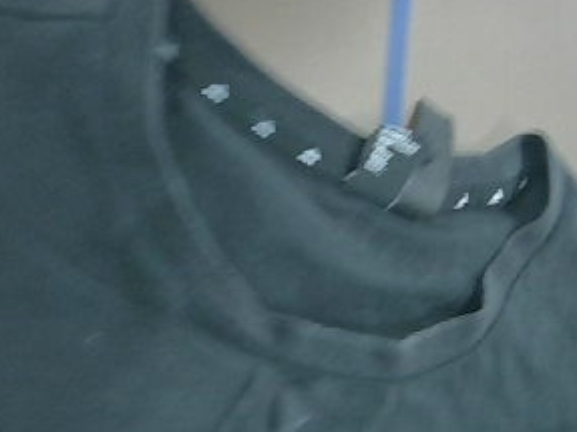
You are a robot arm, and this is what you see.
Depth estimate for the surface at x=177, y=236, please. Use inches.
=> approx. 11.1 in
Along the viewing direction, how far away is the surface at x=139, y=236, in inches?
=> approx. 11.0 in
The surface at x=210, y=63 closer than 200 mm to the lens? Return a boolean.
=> false
